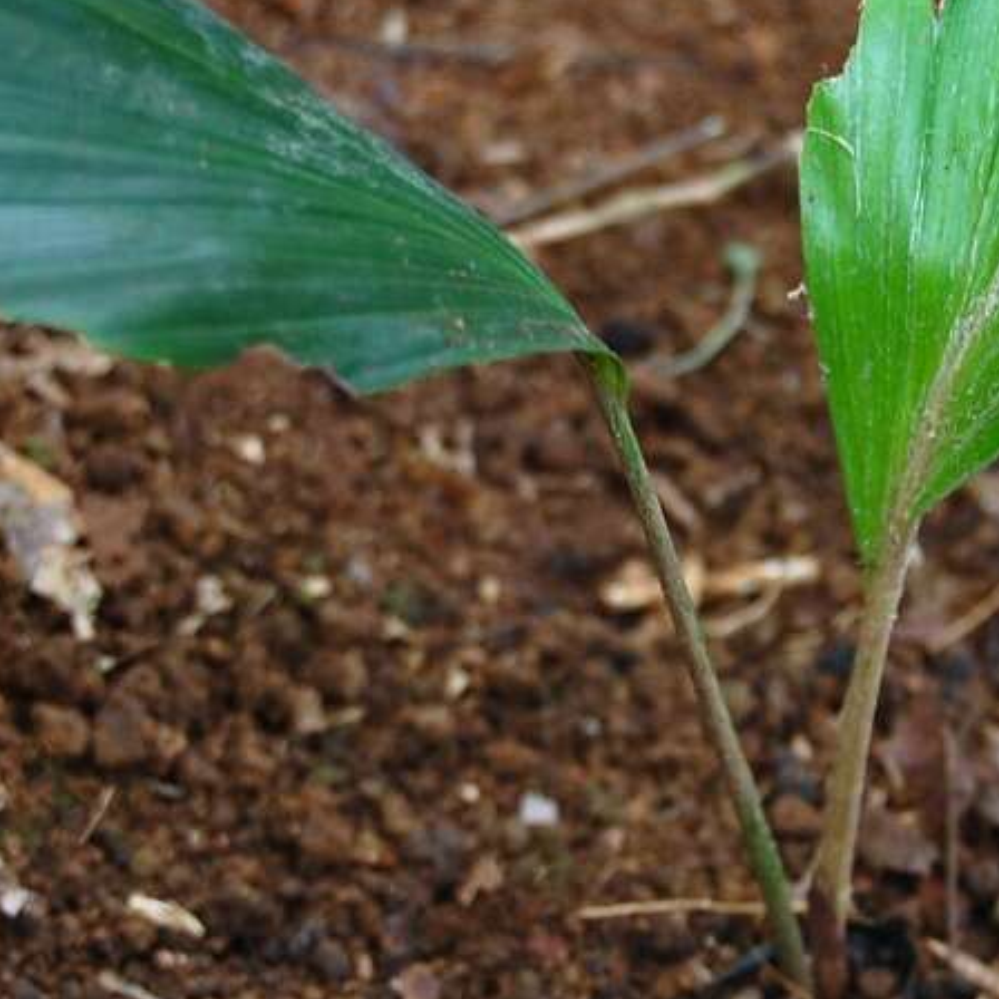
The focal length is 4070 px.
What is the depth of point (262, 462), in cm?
46.0
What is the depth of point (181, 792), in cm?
42.7
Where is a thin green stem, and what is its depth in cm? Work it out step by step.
Location: (705, 676)
Edges: (603, 364), (808, 988)
Size in pixels = √((808 - 603)² + (988 - 364)²) = 657 px
Actual size ≈ 6.3 cm
Distance from the camera = focal length × actual size / size in pixels = 4070 × 6.3 / 657 = 39.0 cm
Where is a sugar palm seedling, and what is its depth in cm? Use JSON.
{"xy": [959, 123], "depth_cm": 38.6}
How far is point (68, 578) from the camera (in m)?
0.44
